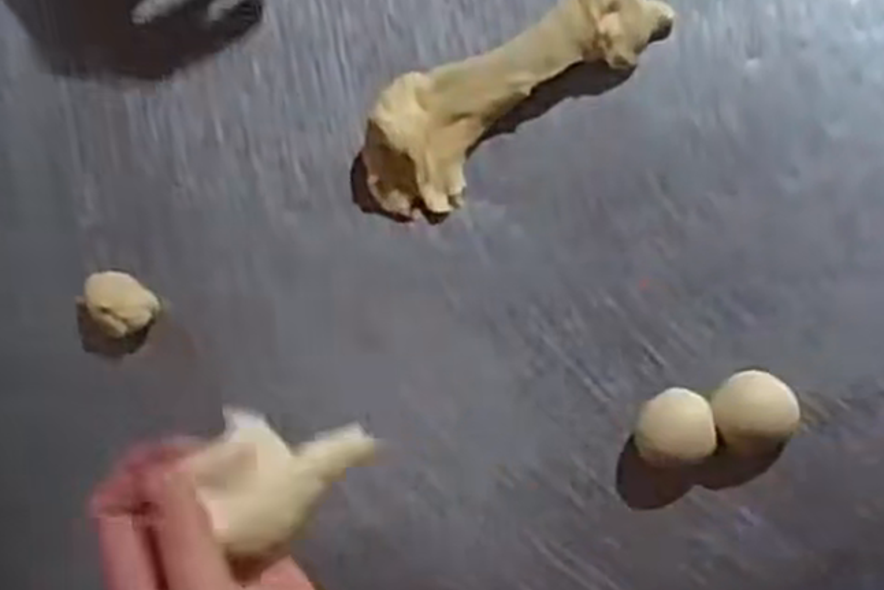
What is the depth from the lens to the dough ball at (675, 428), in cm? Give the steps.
Edge pixels: (632, 435), (718, 435)
Actual size across the line of sight ≈ 4.5 cm
Size in the image = 718 - 632 = 86 px
Focal length ≈ 1060 px
Distance from the camera = focal length * actual size / size in the image = 1060 * 4.5 / 86 = 55.5 cm
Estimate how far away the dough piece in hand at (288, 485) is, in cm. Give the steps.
Edge pixels: (358, 425), (231, 562)
Actual size across the line of sight ≈ 7.4 cm
Size in the image = sqrt((358 - 231)^2 + (562 - 425)^2) = 187 px
Distance from the camera = focal length * actual size / size in the image = 1060 * 7.4 / 187 = 41.9 cm
